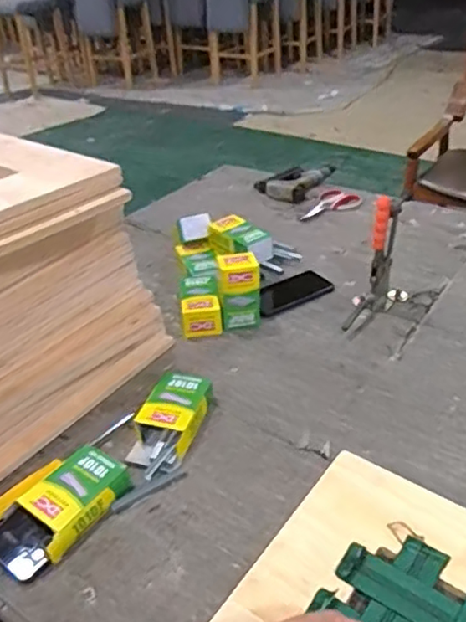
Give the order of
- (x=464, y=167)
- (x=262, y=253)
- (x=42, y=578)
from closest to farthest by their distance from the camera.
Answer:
(x=42, y=578), (x=262, y=253), (x=464, y=167)

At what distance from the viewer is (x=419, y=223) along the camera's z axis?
4.377ft

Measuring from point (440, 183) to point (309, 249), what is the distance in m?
0.87

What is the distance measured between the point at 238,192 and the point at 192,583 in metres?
1.04

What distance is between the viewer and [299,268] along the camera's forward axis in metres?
1.23

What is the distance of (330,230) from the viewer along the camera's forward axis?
52.89 inches

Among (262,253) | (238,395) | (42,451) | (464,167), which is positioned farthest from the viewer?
(464,167)

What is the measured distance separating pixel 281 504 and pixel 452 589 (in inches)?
8.03

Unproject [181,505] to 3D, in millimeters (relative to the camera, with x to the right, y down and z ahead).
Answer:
(-62, 234, 746)

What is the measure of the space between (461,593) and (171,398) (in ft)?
1.41

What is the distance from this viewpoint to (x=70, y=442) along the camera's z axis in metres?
0.85

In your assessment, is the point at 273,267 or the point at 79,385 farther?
the point at 273,267

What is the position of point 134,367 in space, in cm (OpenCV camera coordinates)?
(-15.3, 8.8, 95.2)

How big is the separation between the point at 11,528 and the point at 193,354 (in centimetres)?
38.9

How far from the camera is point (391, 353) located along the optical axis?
96.8 centimetres

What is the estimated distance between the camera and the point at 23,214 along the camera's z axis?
75.8 centimetres

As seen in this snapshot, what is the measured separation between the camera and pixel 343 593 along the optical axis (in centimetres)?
62.4

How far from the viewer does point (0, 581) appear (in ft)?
2.22

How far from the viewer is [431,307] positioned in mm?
1069

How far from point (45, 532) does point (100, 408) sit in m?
0.22

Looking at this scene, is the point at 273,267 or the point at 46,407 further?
the point at 273,267

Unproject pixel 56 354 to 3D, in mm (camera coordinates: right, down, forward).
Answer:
(-245, 60, 853)
